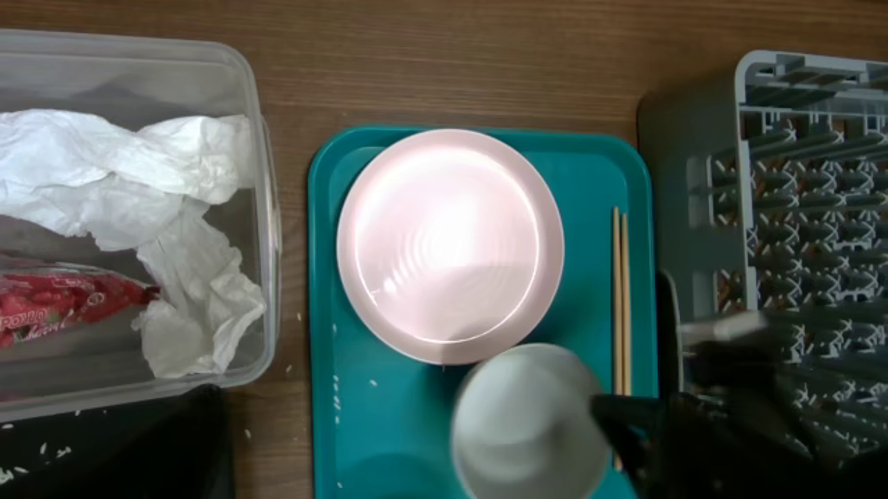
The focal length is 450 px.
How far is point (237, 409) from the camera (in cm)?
33.6
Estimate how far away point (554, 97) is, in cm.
41.4
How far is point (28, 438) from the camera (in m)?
0.297
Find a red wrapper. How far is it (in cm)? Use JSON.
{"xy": [57, 295], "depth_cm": 24.4}
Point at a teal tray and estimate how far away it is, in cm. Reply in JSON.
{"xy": [380, 435], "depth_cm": 36.0}
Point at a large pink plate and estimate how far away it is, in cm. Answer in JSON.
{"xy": [451, 236], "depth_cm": 37.7}
